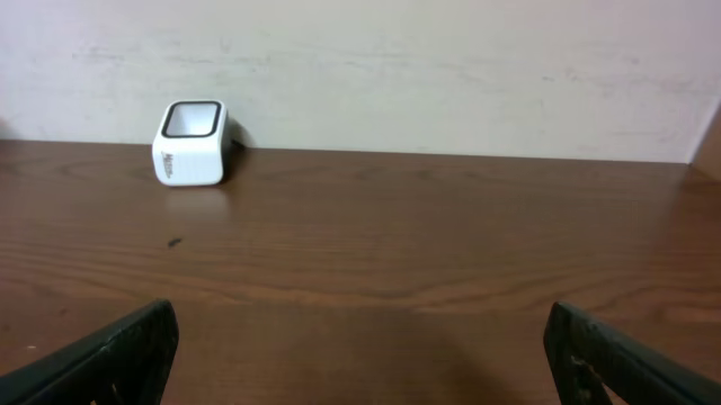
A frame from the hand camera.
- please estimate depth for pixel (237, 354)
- About 27.5 centimetres
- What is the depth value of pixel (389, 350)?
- About 28.2 centimetres
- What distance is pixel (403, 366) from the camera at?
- About 27.1 centimetres
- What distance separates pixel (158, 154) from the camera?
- About 46.8 centimetres
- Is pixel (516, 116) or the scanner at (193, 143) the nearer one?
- The scanner at (193, 143)
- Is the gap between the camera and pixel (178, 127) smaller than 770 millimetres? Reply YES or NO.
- YES
